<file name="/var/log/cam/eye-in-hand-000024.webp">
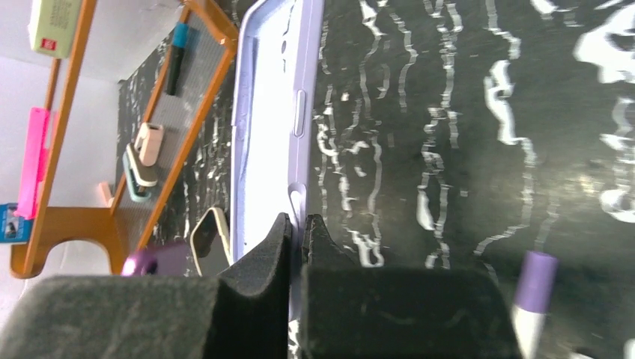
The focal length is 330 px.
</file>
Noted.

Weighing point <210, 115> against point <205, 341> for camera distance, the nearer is point <205, 341>.
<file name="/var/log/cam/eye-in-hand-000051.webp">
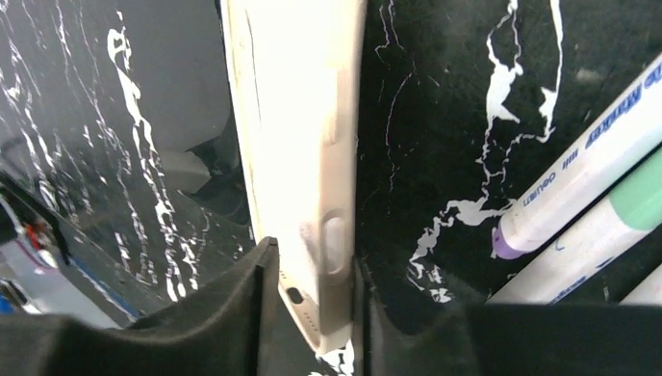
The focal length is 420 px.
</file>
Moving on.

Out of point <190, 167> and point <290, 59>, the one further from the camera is point <190, 167>.
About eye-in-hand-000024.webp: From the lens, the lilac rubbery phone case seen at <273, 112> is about 17.0 centimeters away.
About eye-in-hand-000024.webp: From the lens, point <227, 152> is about 41.0 centimeters away.
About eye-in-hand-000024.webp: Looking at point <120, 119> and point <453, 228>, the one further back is point <120, 119>.
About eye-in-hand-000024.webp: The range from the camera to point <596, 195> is 16.0 centimeters.
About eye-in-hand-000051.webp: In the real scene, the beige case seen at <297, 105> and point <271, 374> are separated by 22.0 centimeters, point to point.
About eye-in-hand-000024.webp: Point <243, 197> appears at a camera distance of 19.5 centimeters.
